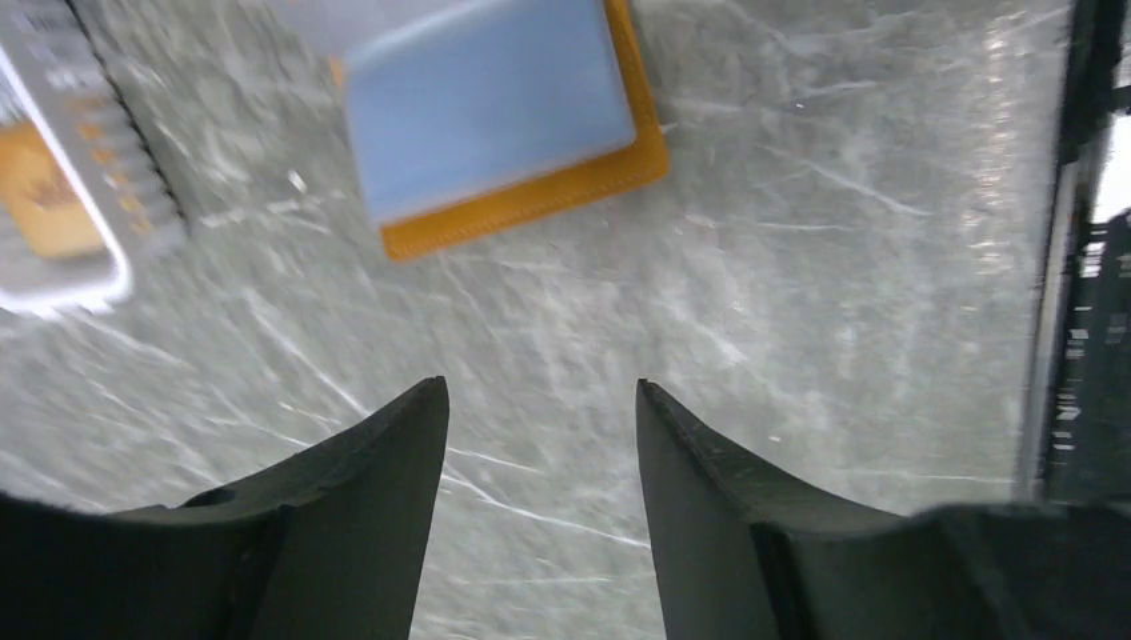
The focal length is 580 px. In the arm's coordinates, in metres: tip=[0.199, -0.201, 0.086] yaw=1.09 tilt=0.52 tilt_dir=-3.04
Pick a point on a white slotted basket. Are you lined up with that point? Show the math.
White slotted basket: at (56, 94)
Spot straight below the gripper: (611, 283)
Error right in the image ≈ -0.205 m
Error up in the image ≈ 0.063 m
Image right, in the arm's axes = (cos(yaw), sin(yaw)) = (cos(1.09), sin(1.09)) = (0.462, 0.887)
Image up, in the arm's axes = (-sin(yaw), cos(yaw)) = (-0.887, 0.462)
Move = error right * image right + error up * image up = -0.205 * (0.462, 0.887) + 0.063 * (-0.887, 0.462) = (-0.151, -0.153) m
New position = tip + move = (0.199, -0.201) + (-0.151, -0.153) = (0.048, -0.354) m
Distance to move = sqrt((-0.151)^2 + (-0.153)^2) = 0.215 m
Lined up (within 0.02 m)? 0.215 >= 0.02, so no
